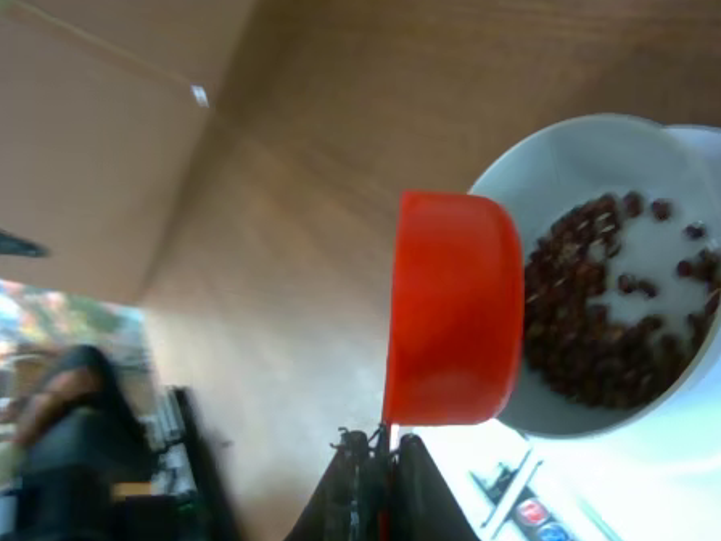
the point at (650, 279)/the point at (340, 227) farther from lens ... The point at (340, 227).
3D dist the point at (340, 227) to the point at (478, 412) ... 38.5 centimeters.
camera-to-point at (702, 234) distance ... 18.8 centimeters.
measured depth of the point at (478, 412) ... 10.0 centimeters.
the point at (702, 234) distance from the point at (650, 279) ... 2.5 centimeters.
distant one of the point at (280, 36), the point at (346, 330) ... The point at (280, 36).
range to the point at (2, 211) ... 83.1 centimeters.
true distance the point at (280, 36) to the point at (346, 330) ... 48.6 centimeters.
